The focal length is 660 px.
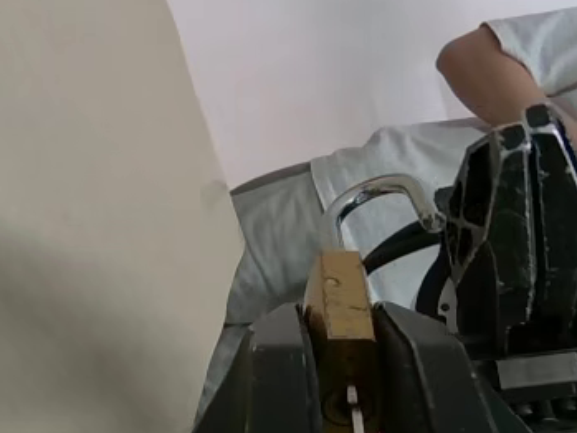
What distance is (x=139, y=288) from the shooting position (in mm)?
364

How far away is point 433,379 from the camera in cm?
7.3

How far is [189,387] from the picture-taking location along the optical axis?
15.72 inches

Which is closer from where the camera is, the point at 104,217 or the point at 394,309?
the point at 394,309

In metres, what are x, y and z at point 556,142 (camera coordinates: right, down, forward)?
(0.052, -0.014, 0.130)

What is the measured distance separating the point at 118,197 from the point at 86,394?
0.133m

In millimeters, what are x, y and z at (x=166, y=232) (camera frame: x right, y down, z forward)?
(-82, 11, 440)

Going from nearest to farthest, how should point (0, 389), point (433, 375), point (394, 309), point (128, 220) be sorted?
point (433, 375), point (394, 309), point (0, 389), point (128, 220)

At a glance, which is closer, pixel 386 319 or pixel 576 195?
pixel 386 319

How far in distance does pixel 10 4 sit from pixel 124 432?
0.655 ft

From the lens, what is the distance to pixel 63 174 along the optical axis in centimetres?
30.6

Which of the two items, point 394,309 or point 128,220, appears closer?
point 394,309

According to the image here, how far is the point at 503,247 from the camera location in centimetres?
13.5

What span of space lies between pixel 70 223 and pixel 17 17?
0.095 m

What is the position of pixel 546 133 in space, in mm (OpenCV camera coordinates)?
(54, -17, 140)

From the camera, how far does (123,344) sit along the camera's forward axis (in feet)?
1.044

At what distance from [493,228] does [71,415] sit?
188 mm

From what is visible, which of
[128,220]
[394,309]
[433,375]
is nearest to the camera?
[433,375]

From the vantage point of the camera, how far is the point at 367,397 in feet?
0.305

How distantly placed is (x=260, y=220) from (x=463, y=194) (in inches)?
27.84

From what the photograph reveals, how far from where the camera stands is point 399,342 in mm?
83

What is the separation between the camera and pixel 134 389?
316 mm

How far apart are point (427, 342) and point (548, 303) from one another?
71 millimetres
